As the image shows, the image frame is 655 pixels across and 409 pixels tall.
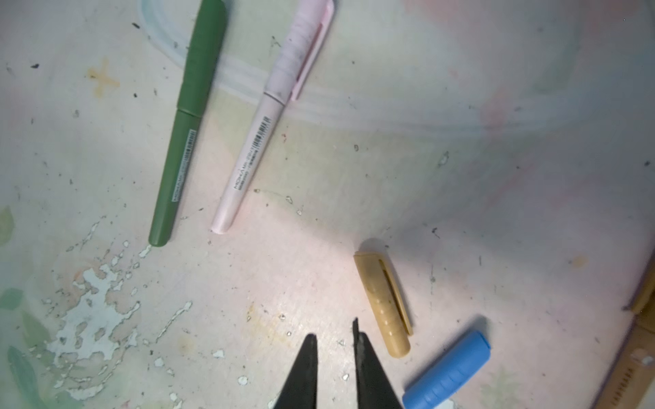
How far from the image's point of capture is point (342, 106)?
129 millimetres

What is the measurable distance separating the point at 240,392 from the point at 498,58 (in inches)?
9.53

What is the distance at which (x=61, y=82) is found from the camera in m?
0.15

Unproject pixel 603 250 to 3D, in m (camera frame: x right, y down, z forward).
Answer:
(0.139, 0.017, 0.118)

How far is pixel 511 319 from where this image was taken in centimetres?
12.8

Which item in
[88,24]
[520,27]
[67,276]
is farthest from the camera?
[67,276]

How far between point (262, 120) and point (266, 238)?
6.5 centimetres

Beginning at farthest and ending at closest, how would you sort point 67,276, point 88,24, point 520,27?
point 67,276, point 88,24, point 520,27

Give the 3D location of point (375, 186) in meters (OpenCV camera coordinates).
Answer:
(0.024, -0.014, 0.131)

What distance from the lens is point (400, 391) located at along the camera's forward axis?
141 mm

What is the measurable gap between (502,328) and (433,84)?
0.13 meters

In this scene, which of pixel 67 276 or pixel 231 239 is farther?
pixel 67 276

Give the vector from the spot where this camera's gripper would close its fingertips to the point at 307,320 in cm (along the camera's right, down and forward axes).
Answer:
(-1.5, 1.2, 5.1)

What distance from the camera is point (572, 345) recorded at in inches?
4.92

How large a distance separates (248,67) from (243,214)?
0.266ft

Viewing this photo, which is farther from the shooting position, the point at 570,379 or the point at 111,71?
the point at 111,71

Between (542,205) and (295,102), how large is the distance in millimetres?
142

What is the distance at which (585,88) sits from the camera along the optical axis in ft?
0.37

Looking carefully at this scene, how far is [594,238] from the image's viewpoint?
11.8cm

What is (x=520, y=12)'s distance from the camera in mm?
113

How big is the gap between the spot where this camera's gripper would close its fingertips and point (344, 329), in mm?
51

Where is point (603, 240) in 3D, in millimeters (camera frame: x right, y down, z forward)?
(139, 12, 118)

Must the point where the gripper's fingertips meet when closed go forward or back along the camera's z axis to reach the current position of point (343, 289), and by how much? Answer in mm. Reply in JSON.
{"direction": "forward", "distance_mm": 45}

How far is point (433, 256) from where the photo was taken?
0.13 m

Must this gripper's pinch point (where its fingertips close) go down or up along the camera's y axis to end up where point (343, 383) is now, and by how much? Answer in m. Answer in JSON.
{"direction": "down", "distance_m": 0.050}

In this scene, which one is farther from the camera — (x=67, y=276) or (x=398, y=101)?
(x=67, y=276)

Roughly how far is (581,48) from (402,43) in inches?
3.31
